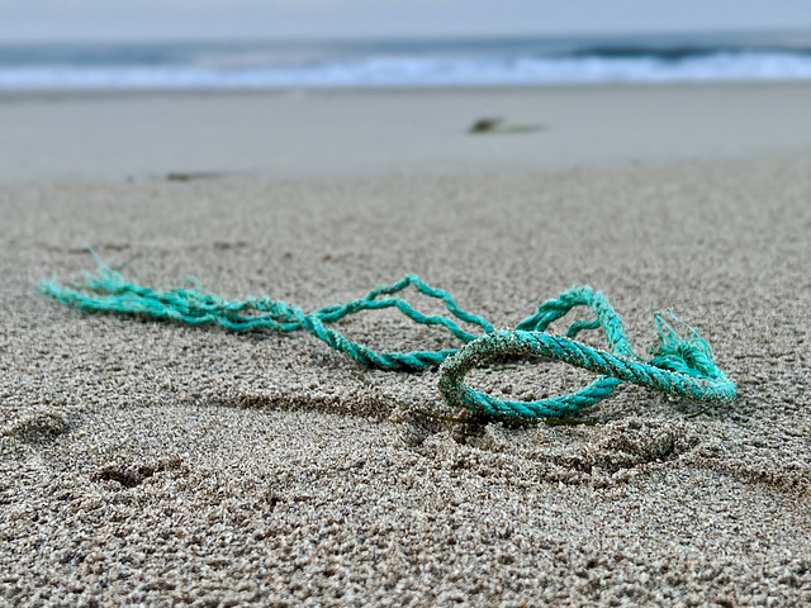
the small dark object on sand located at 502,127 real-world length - 10cm
